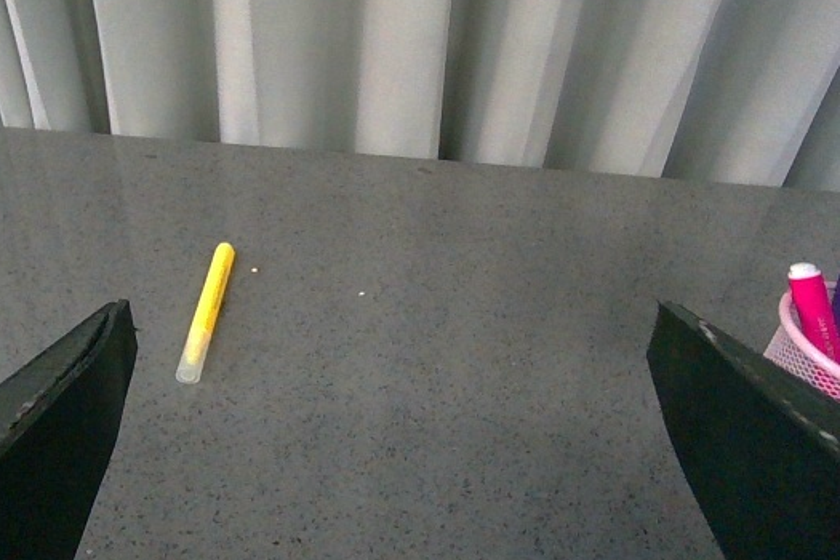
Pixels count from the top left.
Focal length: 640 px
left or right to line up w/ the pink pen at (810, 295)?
right
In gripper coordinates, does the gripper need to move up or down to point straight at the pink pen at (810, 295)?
down
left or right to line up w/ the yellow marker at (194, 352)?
left
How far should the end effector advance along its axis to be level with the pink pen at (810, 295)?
roughly 185 mm
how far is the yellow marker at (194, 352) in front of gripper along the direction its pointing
roughly 231 mm
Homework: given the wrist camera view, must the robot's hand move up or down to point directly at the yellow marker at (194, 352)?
down
